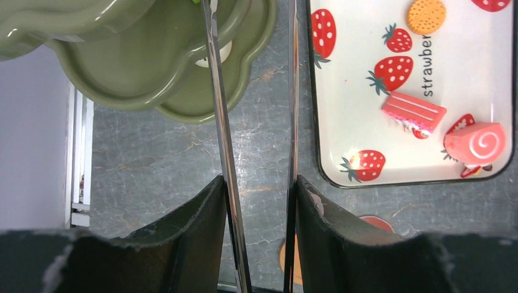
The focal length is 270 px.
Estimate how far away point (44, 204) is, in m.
0.446
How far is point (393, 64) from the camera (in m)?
0.366
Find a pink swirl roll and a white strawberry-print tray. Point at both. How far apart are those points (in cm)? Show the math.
Pink swirl roll: at (473, 143), depth ≈ 33.6 cm
White strawberry-print tray: at (448, 67), depth ≈ 36.0 cm
Offset in the image plane ≈ 10.7 cm
Depth offset = 36.0 - 33.6 = 2.4 cm
Total distance = √(offset in the image plane² + depth offset²) = √(10.7² + 2.4²) = 11.0 cm
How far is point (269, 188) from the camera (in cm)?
40.3
